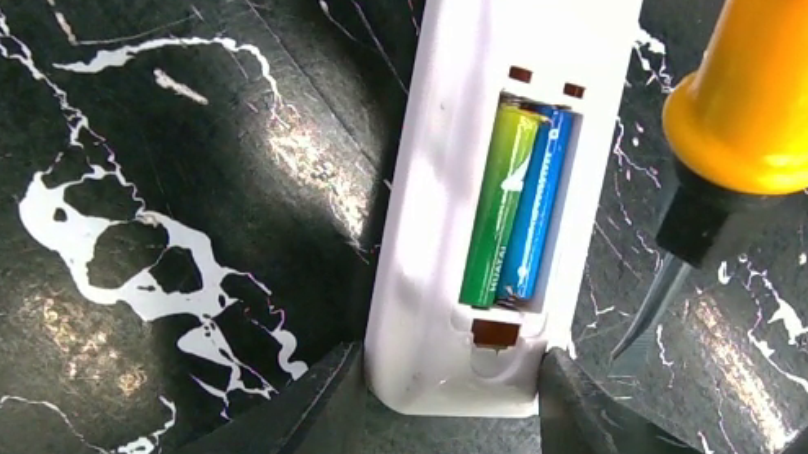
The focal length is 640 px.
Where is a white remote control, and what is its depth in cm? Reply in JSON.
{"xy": [503, 28], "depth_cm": 12.9}
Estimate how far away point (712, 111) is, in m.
0.064
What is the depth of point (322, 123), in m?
0.140
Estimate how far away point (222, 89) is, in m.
0.131
